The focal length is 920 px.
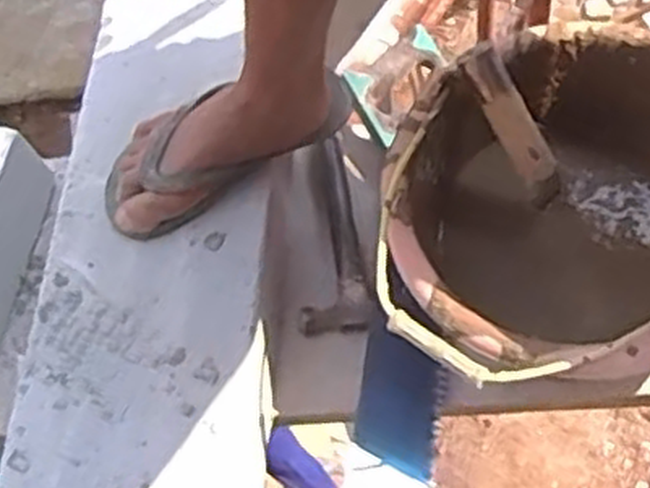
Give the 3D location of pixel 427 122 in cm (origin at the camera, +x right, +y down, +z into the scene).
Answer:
(7.6, -9.2, 69.9)

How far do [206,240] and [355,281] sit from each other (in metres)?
0.141

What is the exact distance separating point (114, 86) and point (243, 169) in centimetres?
16.7

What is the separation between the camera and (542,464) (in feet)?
6.963

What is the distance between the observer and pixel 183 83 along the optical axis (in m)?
0.873

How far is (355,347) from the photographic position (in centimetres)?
82.7

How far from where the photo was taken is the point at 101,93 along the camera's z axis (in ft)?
2.826

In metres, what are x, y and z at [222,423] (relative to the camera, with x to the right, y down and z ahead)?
(-0.081, 0.141, 0.726)

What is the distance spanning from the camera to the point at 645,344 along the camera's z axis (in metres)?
0.610

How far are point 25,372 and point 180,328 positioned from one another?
0.131 metres

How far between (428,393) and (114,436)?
260 millimetres

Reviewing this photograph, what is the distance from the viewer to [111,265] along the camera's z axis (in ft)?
2.585

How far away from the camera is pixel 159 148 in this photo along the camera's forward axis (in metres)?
0.774

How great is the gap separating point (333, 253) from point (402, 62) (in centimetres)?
20.7

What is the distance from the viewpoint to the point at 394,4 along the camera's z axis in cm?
103.9

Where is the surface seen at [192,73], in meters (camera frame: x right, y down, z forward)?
(-0.128, -0.163, 0.878)

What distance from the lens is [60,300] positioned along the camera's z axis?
0.780m
